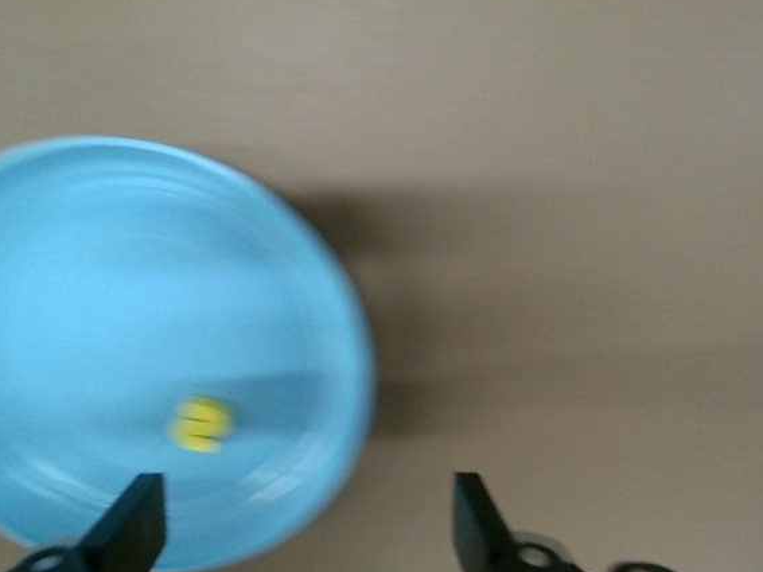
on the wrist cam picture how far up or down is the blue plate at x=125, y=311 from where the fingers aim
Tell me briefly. Just 0.047 m up.
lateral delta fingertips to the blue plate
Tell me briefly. 0.085 m to the left, roughly.
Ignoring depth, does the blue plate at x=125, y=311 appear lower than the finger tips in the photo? No.
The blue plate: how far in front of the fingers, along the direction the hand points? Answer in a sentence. That'd be 0.069 m.
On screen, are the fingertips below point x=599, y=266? Yes.
